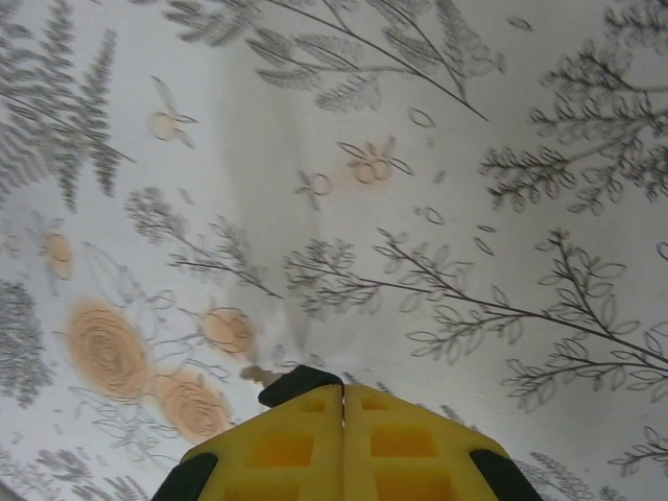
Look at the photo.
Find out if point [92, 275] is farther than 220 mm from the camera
No.
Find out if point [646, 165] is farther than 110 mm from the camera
No.
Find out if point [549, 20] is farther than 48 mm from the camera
Yes.
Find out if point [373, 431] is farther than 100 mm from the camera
No.
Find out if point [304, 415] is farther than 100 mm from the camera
No.
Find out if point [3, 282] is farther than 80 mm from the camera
Yes.
